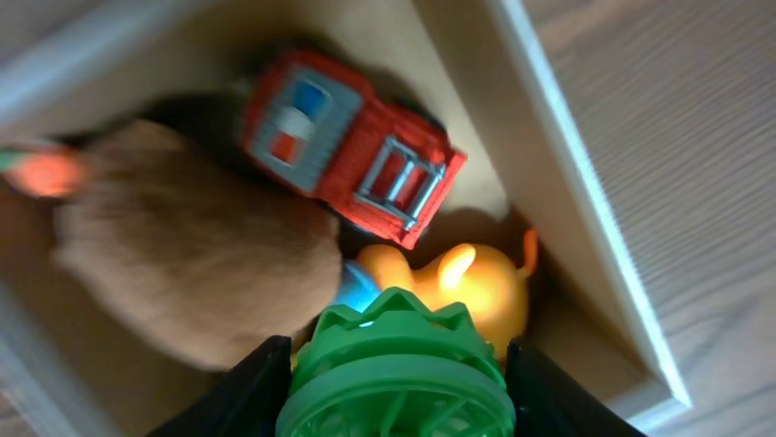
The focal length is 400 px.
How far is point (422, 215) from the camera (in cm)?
16.2
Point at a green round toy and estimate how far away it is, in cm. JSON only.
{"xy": [397, 374], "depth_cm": 7.1}
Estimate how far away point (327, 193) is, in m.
0.152
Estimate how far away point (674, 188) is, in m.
0.225
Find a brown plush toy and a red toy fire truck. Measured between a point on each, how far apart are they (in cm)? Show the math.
Brown plush toy: at (200, 250), depth ≈ 13.3 cm
Red toy fire truck: at (346, 146), depth ≈ 14.6 cm
Gap across the image ≈ 6.1 cm
Depth gap = 14.6 - 13.3 = 1.3 cm
Distance = sqrt(gap across the image^2 + depth gap^2) = sqrt(6.1^2 + 1.3^2) = 6.2 cm
